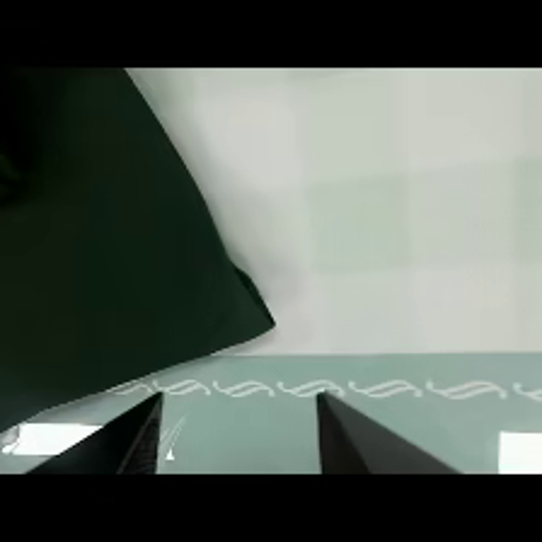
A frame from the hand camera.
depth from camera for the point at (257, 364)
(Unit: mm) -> 287 millimetres.
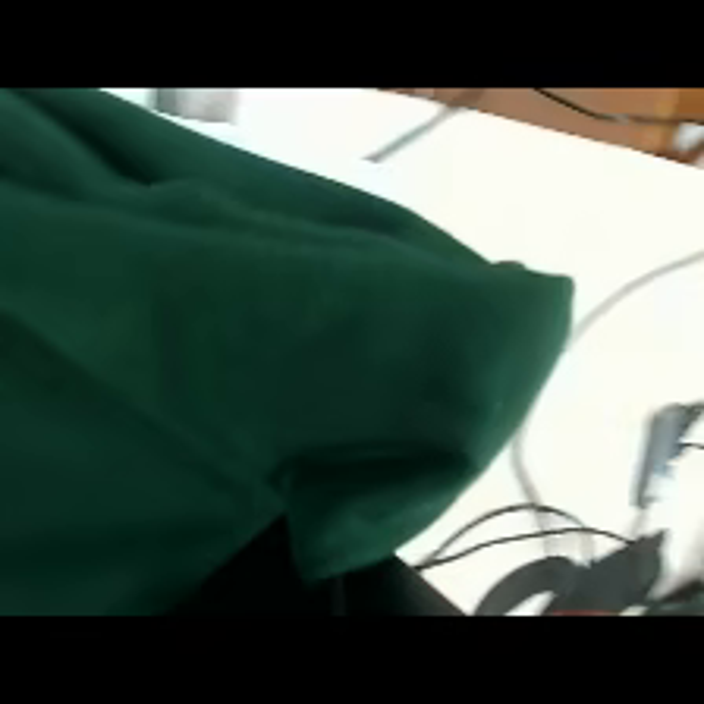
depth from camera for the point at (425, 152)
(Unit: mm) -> 434 millimetres.
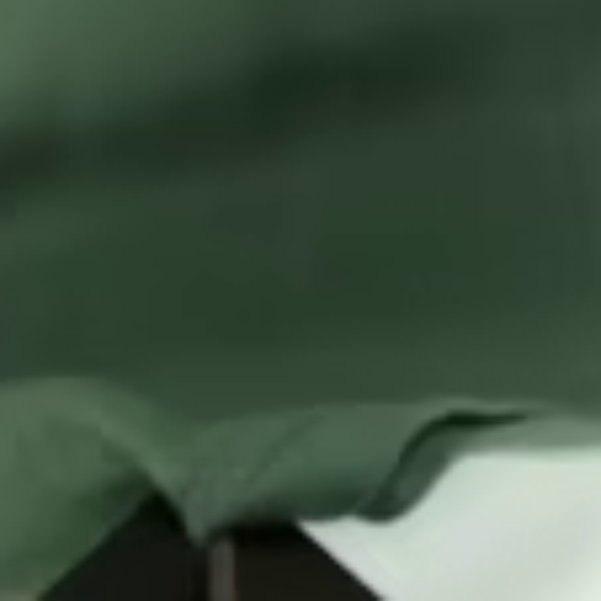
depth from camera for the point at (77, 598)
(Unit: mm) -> 143 millimetres.
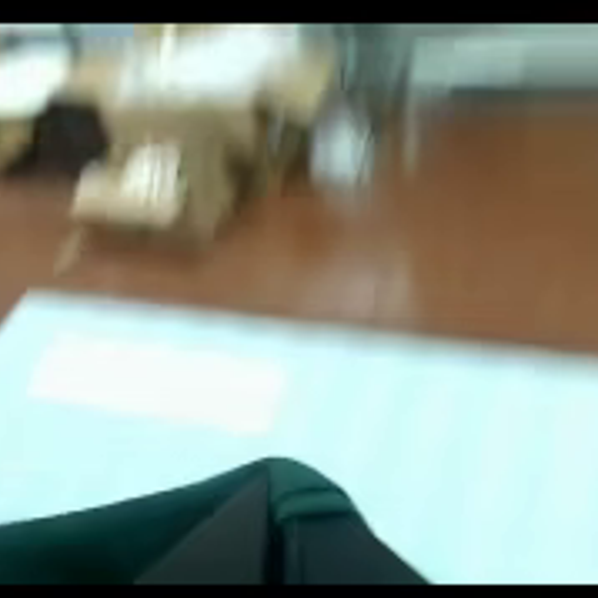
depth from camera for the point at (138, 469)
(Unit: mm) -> 867 millimetres.
